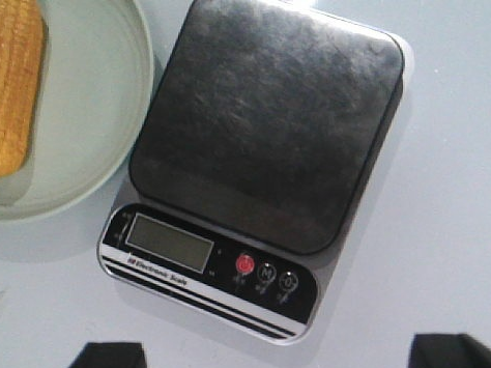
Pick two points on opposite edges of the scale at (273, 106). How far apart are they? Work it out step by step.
Real size ≈ 14.0 cm
Edges: (146, 117), (359, 199)
Apparent size = √((359 − 146)² + (199 − 117)²) = 228 px
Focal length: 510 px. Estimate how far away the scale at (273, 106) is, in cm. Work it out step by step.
Depth = focal length × real size ÷ apparent size = 510 × 14.0 ÷ 228 = 31.3 cm
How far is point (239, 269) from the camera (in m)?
0.315
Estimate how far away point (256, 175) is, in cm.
30.5
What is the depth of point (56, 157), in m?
0.354
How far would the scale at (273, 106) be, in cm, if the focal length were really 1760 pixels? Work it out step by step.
Depth = focal length × real size ÷ apparent size = 1760 × 14.0 ÷ 228 = 108.1 cm
